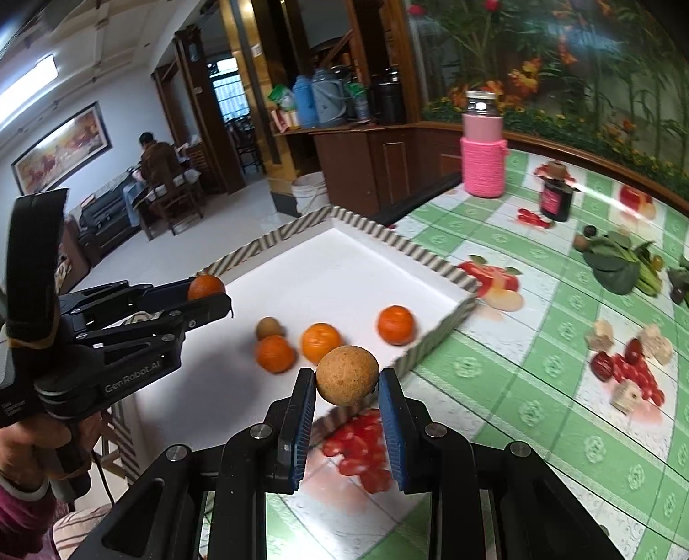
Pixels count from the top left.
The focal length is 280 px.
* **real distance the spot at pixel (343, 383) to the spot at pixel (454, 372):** 5 inches
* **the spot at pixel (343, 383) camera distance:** 4 inches
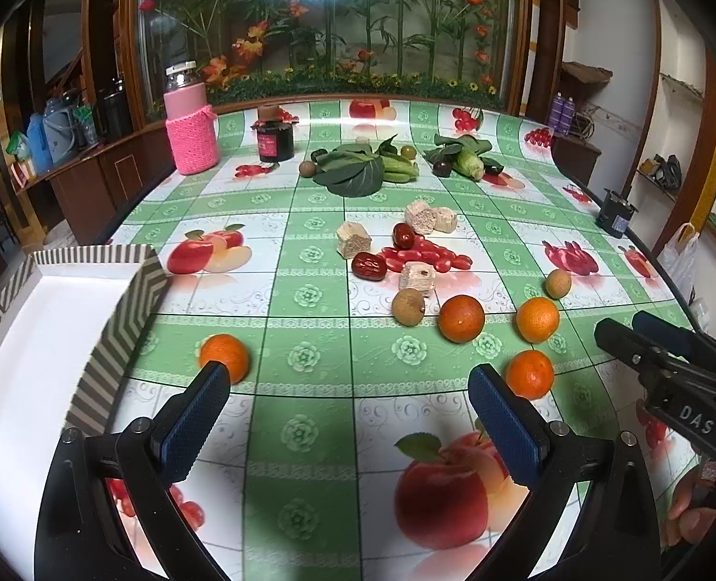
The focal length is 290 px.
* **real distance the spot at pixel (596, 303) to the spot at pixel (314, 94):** 50 inches
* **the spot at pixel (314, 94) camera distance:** 41 inches
